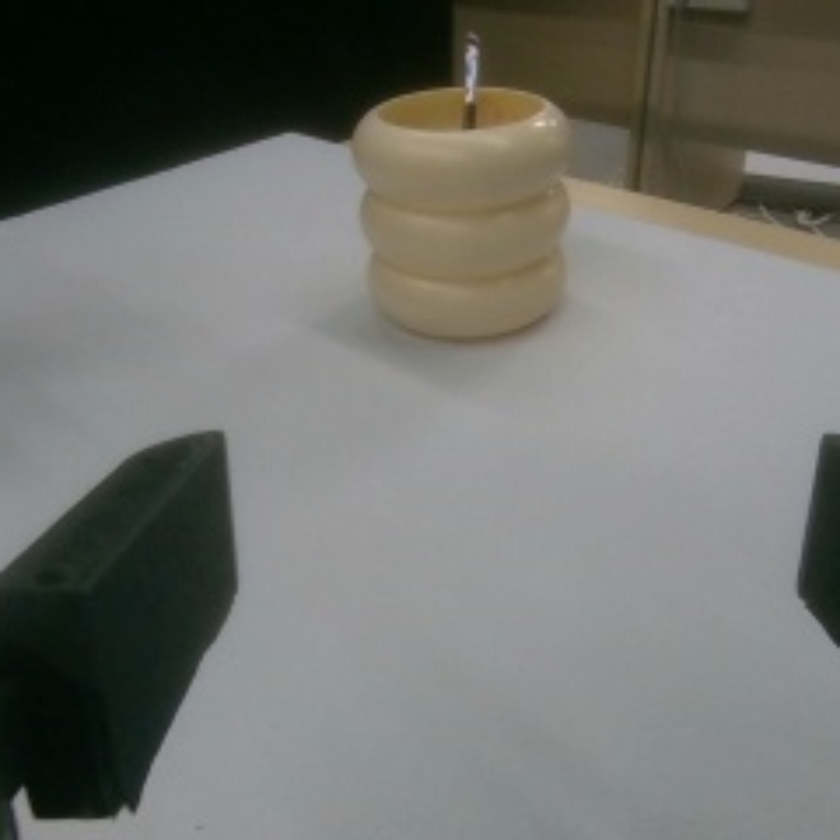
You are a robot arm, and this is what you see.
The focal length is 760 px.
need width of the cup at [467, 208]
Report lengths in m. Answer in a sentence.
Width-wise, the cup at [467, 208] comes in at 0.098 m.
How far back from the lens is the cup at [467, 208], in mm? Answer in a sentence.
Along the camera's viewing axis, the cup at [467, 208] is 333 mm out.
